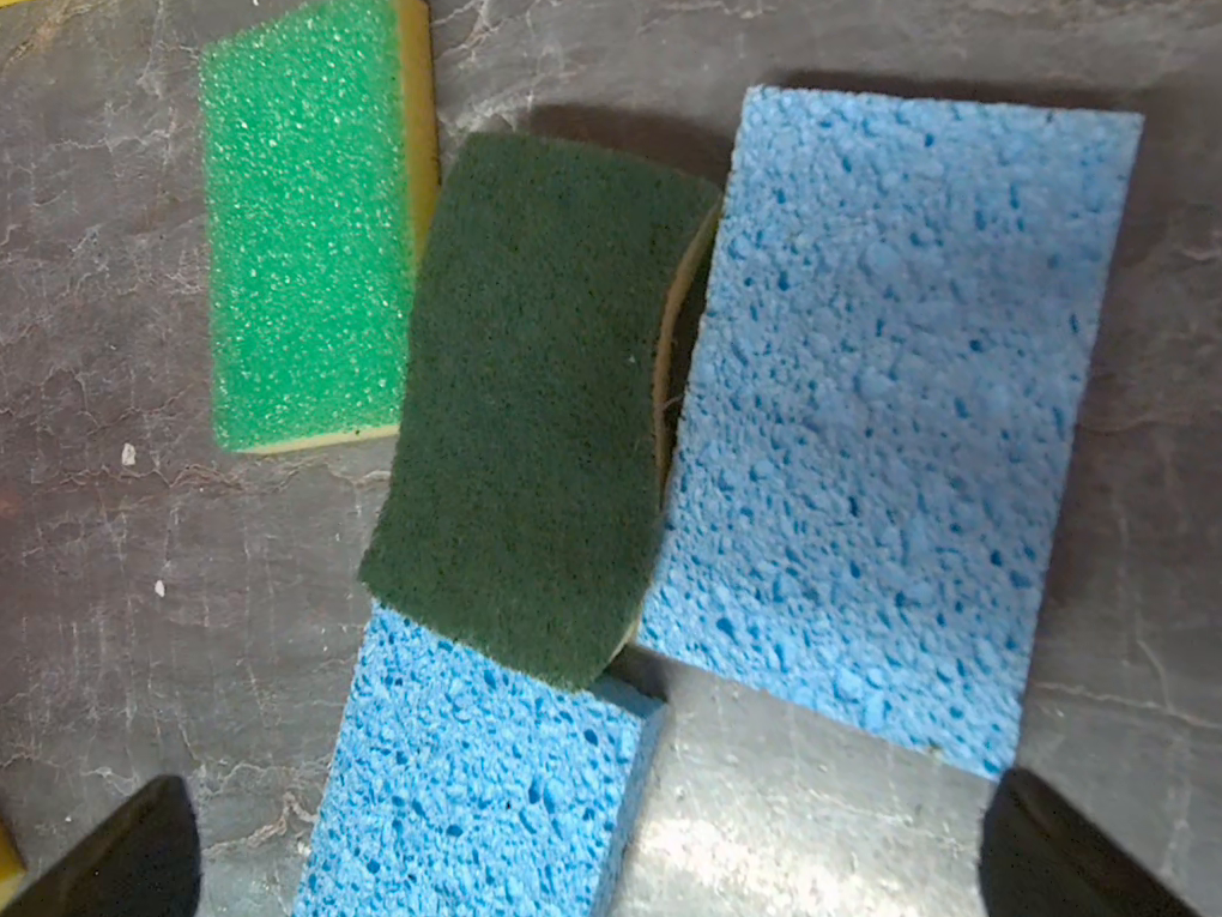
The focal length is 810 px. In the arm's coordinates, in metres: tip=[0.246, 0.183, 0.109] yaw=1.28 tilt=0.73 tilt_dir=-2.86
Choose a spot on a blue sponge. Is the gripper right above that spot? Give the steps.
Blue sponge: pixel (915, 224)
Going straight down, the gripper lands at: (743, 674)
Error right in the image ≈ 0.038 m
Error up in the image ≈ 0.085 m
Image right, in the arm's axes = (cos(yaw), sin(yaw)) = (cos(1.28), sin(1.28)) = (0.287, 0.958)
Image up, in the arm's axes = (-sin(yaw), cos(yaw)) = (-0.958, 0.287)
Move = error right × image right + error up × image up = 0.038 × (0.287, 0.958) + 0.085 × (-0.958, 0.287) = (-0.071, 0.061) m
Target = tip + move = (0.246, 0.183) + (-0.071, 0.061) = (0.175, 0.244) m
Length of the move = √((-0.071)² + 0.061²) = 0.094 m
Lined up (within 0.02 m)? 0.094 ≥ 0.02, so no
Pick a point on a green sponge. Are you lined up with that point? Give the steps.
Green sponge: pixel (572, 234)
Going straight down, the gripper lands at: (743, 674)
Error right in the image ≈ -0.033 m
Error up in the image ≈ 0.089 m
Image right, in the arm's axes = (cos(yaw), sin(yaw)) = (cos(1.28), sin(1.28)) = (0.287, 0.958)
Image up, in the arm's axes = (-sin(yaw), cos(yaw)) = (-0.958, 0.287)
Move = error right × image right + error up × image up = -0.033 × (0.287, 0.958) + 0.089 × (-0.958, 0.287) = (-0.095, -0.006) m
Target = tip + move = (0.246, 0.183) + (-0.095, -0.006) = (0.151, 0.177) m
Length of the move = √((-0.095)² + (-0.006)²) = 0.095 m
Lined up (within 0.02 m)? 0.095 ≥ 0.02, so no
